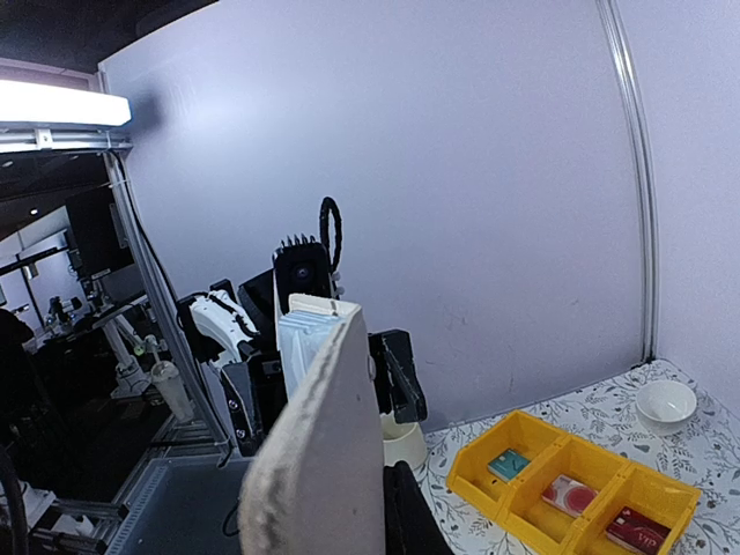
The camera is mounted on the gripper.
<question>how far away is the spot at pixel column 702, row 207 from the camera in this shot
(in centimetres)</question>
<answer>Around 51.5 cm.</answer>
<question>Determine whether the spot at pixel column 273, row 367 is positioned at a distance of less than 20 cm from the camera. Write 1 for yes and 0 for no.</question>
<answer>0</answer>
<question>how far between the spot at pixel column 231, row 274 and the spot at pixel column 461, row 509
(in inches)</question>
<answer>Straight line: 23.4 in.</answer>
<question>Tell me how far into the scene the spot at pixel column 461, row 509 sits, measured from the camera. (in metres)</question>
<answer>0.548 m or so.</answer>
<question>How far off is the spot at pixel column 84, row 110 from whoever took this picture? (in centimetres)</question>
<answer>Roughly 46.5 cm.</answer>
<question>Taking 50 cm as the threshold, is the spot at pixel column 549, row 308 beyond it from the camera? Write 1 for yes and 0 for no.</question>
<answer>1</answer>
